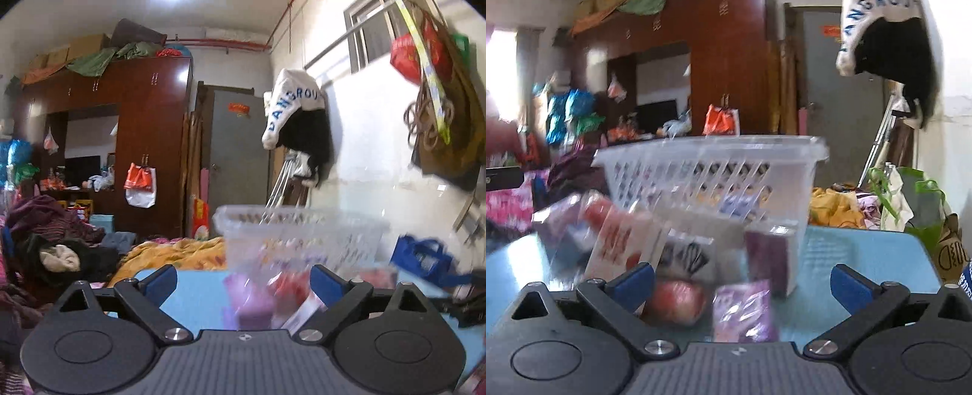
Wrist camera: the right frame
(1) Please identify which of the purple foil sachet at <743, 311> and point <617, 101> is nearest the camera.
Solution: the purple foil sachet at <743, 311>
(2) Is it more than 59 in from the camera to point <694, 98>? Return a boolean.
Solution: true
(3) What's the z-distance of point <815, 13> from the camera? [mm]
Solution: about 2240 mm
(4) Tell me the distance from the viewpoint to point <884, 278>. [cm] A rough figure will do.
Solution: about 24 cm
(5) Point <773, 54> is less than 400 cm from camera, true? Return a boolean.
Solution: true
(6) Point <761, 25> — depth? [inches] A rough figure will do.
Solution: about 85 in
